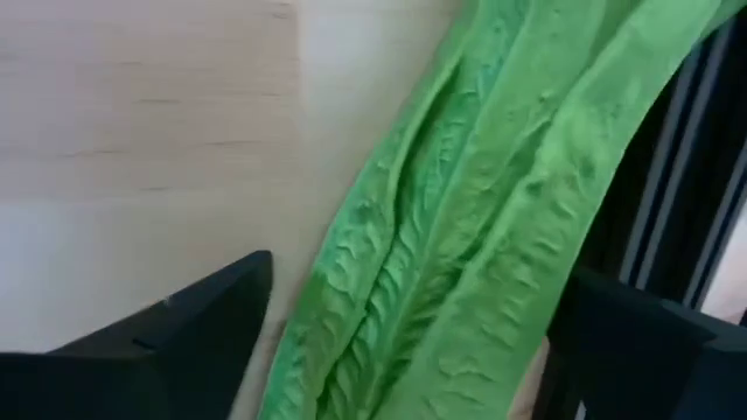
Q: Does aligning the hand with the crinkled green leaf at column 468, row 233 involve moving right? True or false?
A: true
